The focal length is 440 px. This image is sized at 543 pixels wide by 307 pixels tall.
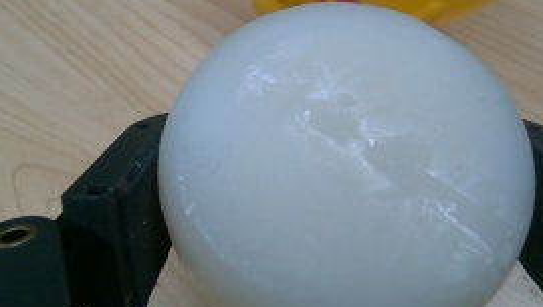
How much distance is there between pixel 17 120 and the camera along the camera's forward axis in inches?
7.28

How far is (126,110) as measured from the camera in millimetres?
184

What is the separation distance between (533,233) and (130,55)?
17.3 cm

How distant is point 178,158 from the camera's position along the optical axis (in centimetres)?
7.4

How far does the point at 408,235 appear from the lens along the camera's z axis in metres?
0.064

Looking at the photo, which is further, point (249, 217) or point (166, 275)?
point (166, 275)

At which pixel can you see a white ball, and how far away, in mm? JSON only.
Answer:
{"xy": [344, 176], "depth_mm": 66}

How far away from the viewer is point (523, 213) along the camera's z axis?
2.71 inches

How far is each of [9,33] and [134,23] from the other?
5.9cm

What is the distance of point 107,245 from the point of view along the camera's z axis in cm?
7.0

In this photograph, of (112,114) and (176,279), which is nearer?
(176,279)

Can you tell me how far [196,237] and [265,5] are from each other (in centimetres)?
14.9

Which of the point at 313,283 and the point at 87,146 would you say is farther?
the point at 87,146

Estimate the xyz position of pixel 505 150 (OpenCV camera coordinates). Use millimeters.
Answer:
(38, 0, 70)

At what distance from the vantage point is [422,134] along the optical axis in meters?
0.067

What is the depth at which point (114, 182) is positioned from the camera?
0.237ft

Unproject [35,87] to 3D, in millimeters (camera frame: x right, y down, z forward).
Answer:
(-101, -29, 192)
